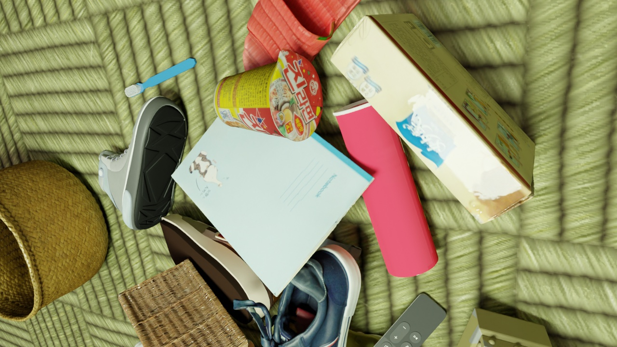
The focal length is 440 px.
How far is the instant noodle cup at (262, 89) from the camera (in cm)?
55.0
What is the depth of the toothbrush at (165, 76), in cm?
71.4
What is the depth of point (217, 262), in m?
0.676
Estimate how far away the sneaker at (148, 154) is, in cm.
76.1
